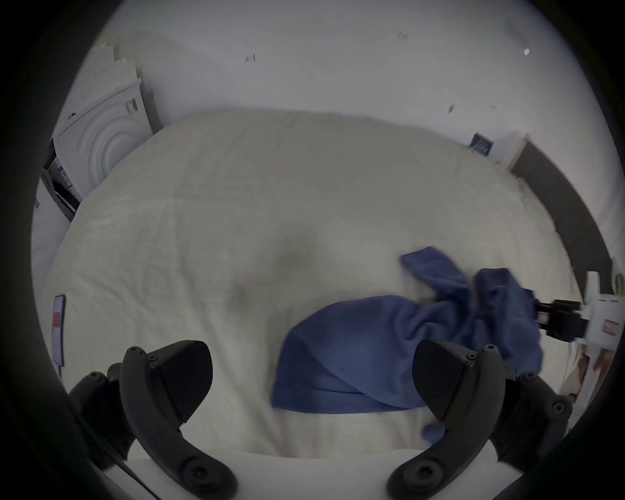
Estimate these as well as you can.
[request] Is the spot at pixel (164, 262) out past 50 cm from the camera?
a) Yes
b) No
[reply] b
[request] Between the spot at pixel (411, 191) and the spot at pixel (188, 207), which is nearer the lens?
a) the spot at pixel (188, 207)
b) the spot at pixel (411, 191)
[reply] a
[request] what is distance of the spot at pixel (261, 126) to the camera
a) 7 cm
b) 13 cm
c) 50 cm
d) 26 cm
[reply] c
[request] please estimate depth for the spot at pixel (388, 275)
a) 23 cm
b) 83 cm
c) 158 cm
d) 44 cm
[reply] a
